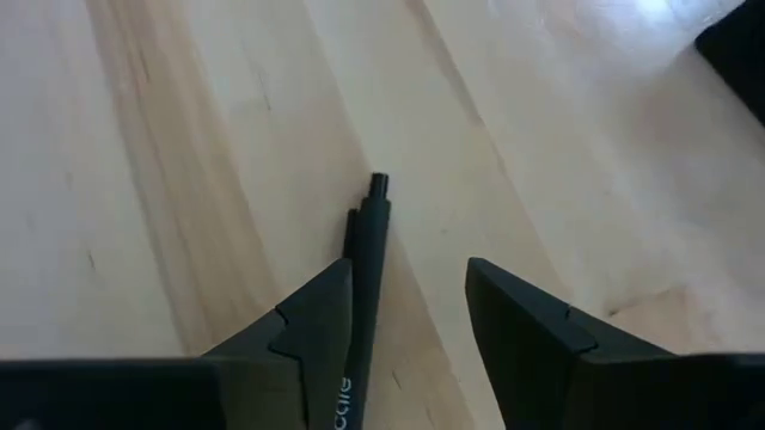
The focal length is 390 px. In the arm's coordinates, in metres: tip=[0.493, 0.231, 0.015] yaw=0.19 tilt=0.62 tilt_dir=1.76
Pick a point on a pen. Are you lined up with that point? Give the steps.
Pen: pixel (363, 287)
Going straight down, the gripper lands at: (414, 285)
Offset right in the picture ≈ -0.015 m
Offset up in the picture ≈ -0.001 m
Picture right, in the arm's axes = (cos(yaw), sin(yaw)) = (cos(0.19), sin(0.19)) = (0.982, 0.189)
Picture up, in the arm's axes = (-sin(yaw), cos(yaw)) = (-0.189, 0.982)
Move = offset right * picture right + offset up * picture up = -0.015 * (0.982, 0.189) + (-0.001) * (-0.189, 0.982) = (-0.015, -0.004) m
New position = tip + move = (0.493, 0.231) + (-0.015, -0.004) = (0.478, 0.227) m
Length of the move = sqrt((-0.015)^2 + (-0.004)^2) = 0.016 m
Lined up (within 0.02 m)? 0.016 < 0.02, so yes
